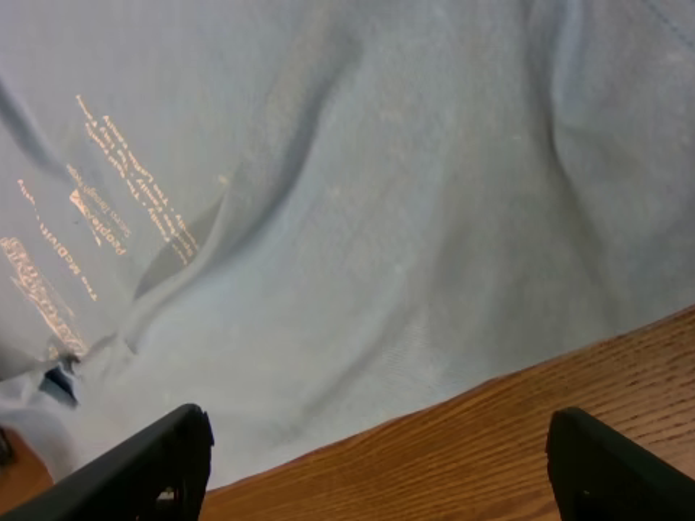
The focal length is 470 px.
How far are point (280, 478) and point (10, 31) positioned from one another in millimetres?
303

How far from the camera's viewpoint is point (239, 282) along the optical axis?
9.51 inches

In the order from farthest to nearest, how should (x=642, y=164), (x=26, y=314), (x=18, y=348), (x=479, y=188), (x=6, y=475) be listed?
1. (x=6, y=475)
2. (x=18, y=348)
3. (x=26, y=314)
4. (x=479, y=188)
5. (x=642, y=164)

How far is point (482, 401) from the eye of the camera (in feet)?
0.61

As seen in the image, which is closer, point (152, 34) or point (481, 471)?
point (481, 471)

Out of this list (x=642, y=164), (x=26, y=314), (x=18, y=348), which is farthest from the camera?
(x=18, y=348)

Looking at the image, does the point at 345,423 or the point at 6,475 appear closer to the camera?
the point at 345,423

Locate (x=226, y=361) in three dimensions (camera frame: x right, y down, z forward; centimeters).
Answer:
(-6.8, 5.7, 27.1)

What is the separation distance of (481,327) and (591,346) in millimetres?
38

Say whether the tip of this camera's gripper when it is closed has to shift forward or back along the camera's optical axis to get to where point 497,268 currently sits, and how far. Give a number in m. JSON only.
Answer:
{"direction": "forward", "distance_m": 0.066}

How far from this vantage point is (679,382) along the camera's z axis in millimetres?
140

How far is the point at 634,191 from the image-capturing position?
0.13m

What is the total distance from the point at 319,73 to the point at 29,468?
0.63 m

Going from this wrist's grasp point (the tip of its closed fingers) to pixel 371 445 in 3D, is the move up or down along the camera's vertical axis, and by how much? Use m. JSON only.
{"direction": "down", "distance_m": 0.056}

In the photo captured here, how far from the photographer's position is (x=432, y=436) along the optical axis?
0.21 meters

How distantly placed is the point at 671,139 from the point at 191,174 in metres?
0.20

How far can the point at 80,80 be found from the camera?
0.846 feet

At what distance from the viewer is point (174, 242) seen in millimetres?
261

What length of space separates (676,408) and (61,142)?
1.095ft

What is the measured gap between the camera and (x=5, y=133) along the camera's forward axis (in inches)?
12.68

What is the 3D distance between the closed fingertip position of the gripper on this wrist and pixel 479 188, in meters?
0.09

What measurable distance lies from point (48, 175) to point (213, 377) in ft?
0.55

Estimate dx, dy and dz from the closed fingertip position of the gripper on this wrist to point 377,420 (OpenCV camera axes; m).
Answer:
(0.008, 0.041, 0.125)

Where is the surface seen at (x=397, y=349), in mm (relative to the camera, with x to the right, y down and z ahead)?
(22, 38, 199)

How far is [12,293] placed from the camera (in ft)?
1.35

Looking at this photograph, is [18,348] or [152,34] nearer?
[152,34]

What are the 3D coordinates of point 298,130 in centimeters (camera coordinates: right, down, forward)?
(-1.9, -5.2, 19.0)
